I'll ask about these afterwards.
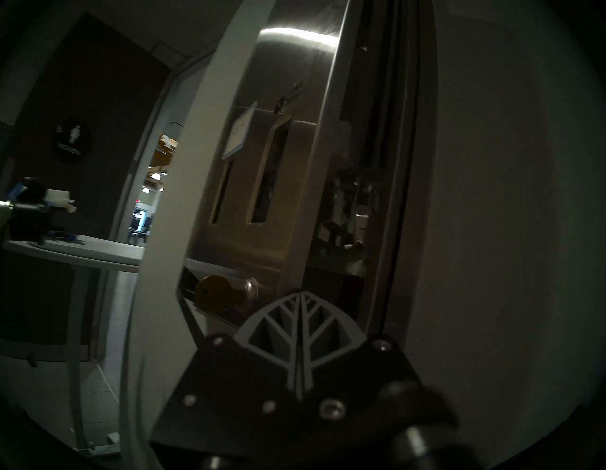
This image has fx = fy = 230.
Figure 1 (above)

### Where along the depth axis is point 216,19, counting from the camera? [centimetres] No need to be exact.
Around 130 centimetres.

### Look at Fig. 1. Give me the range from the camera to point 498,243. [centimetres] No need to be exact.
Somewhere near 19 centimetres.

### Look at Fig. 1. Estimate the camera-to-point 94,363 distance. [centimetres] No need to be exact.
I'd estimate 139 centimetres.

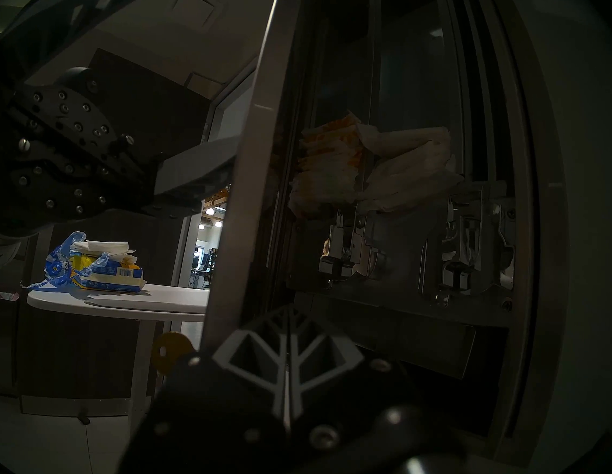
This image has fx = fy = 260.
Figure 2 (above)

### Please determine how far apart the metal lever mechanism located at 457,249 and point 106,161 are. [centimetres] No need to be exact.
Just about 25 centimetres.

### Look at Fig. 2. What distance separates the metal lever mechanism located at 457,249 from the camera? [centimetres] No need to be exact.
Estimated at 20 centimetres.

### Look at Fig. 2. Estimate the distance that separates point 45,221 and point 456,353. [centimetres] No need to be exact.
Approximately 29 centimetres.

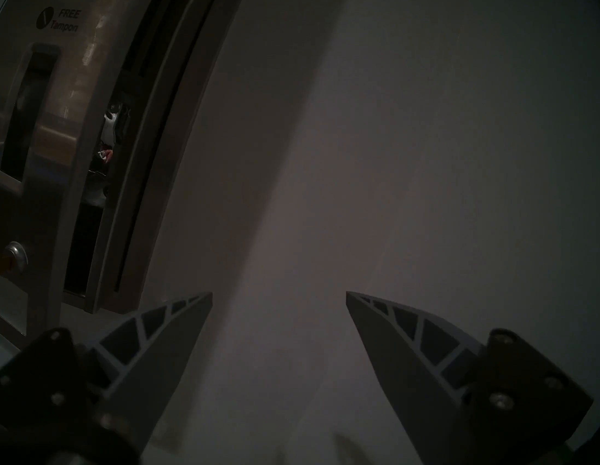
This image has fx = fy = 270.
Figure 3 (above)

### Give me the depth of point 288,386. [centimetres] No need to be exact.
35 centimetres from the camera.

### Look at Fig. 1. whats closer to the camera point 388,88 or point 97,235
That's point 388,88.

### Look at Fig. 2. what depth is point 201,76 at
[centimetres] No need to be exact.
It's roughly 187 centimetres from the lens.

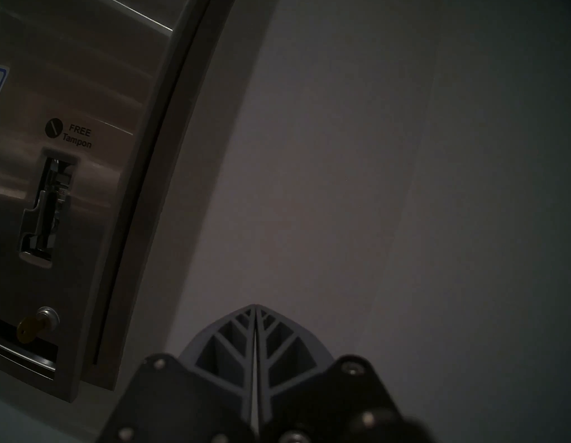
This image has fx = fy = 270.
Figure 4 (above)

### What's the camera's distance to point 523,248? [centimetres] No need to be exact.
Roughly 19 centimetres.

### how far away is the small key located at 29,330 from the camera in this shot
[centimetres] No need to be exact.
The small key located at 29,330 sits about 16 centimetres away.

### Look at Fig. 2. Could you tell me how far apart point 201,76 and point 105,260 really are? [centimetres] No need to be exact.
Estimated: 186 centimetres.

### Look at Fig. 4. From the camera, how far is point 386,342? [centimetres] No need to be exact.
That's 27 centimetres.

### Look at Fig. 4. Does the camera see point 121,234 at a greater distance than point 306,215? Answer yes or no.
no

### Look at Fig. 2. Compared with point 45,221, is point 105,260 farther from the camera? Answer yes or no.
yes

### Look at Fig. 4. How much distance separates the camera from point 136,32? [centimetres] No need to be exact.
20 centimetres from the camera.

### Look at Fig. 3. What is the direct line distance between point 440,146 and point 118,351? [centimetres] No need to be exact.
Roughly 34 centimetres in a straight line.

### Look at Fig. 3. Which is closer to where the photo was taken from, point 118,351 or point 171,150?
Point 118,351 sits closer.

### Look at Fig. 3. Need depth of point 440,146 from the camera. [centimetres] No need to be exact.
Looks like 30 centimetres.

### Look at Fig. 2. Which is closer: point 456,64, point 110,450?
Point 456,64, by the look of it.

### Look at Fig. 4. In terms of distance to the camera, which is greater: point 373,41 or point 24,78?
Point 373,41 is further away.

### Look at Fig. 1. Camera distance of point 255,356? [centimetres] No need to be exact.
Close to 7 centimetres.

